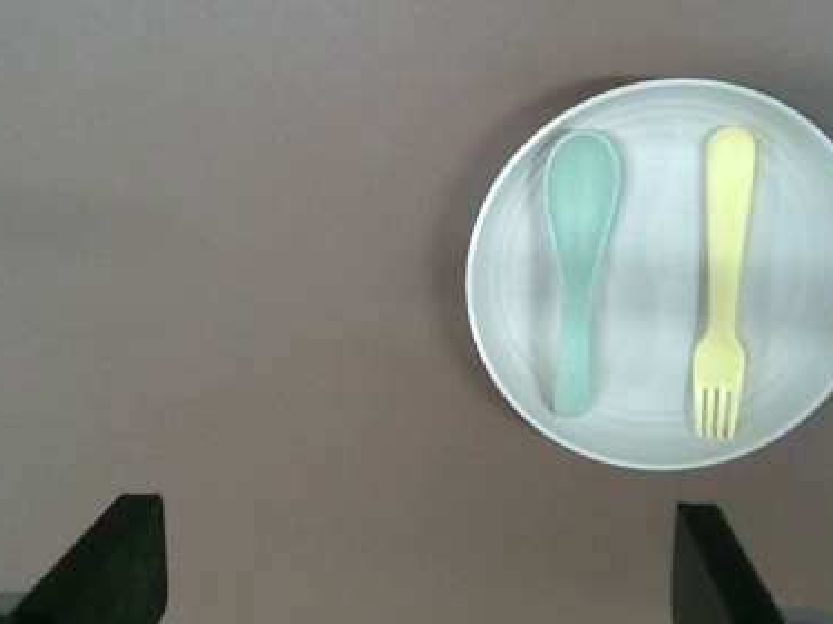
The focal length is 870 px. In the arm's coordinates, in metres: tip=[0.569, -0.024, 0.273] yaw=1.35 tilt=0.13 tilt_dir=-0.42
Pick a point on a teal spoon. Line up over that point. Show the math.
Teal spoon: pixel (584, 168)
Spot straight below the gripper: (466, 239)
Offset right in the image: about 0.056 m
Offset up in the image: about 0.032 m
Image right, in the arm's axes = (cos(yaw), sin(yaw)) = (cos(1.35), sin(1.35)) = (0.219, 0.976)
Image up, in the arm's axes = (-sin(yaw), cos(yaw)) = (-0.976, 0.219)
Move = offset right * image right + offset up * image up = 0.056 * (0.219, 0.976) + 0.032 * (-0.976, 0.219) = (-0.019, 0.062) m
New position = tip + move = (0.569, -0.024) + (-0.019, 0.062) = (0.550, 0.038) m
Length of the move = sqrt((-0.019)^2 + 0.062^2) = 0.065 m
Already lined up (within 0.02 m)? 0.065 >= 0.02, so no
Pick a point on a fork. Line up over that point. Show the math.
Fork: pixel (718, 368)
Spot straight below the gripper: (466, 239)
Offset right in the image: about 0.127 m
Offset up in the image: about -0.075 m
Image right, in the arm's axes = (cos(yaw), sin(yaw)) = (cos(1.35), sin(1.35)) = (0.219, 0.976)
Image up, in the arm's axes = (-sin(yaw), cos(yaw)) = (-0.976, 0.219)
Move = offset right * image right + offset up * image up = 0.127 * (0.219, 0.976) + (-0.075) * (-0.976, 0.219) = (0.101, 0.108) m
New position = tip + move = (0.569, -0.024) + (0.101, 0.108) = (0.670, 0.084) m
Length of the move = sqrt(0.101^2 + 0.108^2) = 0.148 m
Already lined up (within 0.02 m)? 0.148 >= 0.02, so no
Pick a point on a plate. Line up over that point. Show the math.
Plate: pixel (811, 252)
Spot straight below the gripper: (466, 239)
Offset right in the image: about 0.172 m
Offset up in the image: about -0.015 m
Image right, in the arm's axes = (cos(yaw), sin(yaw)) = (cos(1.35), sin(1.35)) = (0.219, 0.976)
Image up, in the arm's axes = (-sin(yaw), cos(yaw)) = (-0.976, 0.219)
Move = offset right * image right + offset up * image up = 0.172 * (0.219, 0.976) + (-0.015) * (-0.976, 0.219) = (0.052, 0.165) m
New position = tip + move = (0.569, -0.024) + (0.052, 0.165) = (0.621, 0.141) m
Length of the move = sqrt(0.052^2 + 0.165^2) = 0.173 m
Already lined up (within 0.02 m)? 0.173 >= 0.02, so no
